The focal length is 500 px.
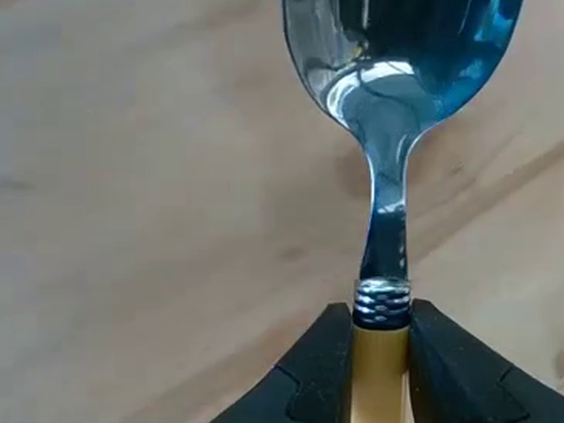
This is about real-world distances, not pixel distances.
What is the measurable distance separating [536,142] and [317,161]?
0.08 meters

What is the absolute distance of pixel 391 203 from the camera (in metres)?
0.10

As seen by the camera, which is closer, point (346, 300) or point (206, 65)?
point (206, 65)

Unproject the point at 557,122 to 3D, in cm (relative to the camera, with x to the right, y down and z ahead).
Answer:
(8.9, -2.9, 15.4)

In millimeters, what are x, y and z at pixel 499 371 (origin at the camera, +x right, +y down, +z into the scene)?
(32, 24, 70)

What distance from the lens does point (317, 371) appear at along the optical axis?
72mm

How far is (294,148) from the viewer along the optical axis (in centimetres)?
12.6

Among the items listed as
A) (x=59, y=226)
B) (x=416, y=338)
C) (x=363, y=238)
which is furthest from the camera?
(x=363, y=238)

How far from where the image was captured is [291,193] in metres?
0.13

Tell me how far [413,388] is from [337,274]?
0.05 meters

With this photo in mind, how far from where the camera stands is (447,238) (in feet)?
0.48

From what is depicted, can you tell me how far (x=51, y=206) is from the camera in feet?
0.36

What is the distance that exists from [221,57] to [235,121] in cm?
1.4

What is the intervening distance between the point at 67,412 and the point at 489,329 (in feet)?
0.42

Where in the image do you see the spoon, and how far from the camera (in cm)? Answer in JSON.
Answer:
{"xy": [399, 51], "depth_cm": 9.4}

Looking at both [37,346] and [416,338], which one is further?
[37,346]

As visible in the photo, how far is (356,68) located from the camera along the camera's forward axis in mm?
95

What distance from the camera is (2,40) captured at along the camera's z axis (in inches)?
4.02
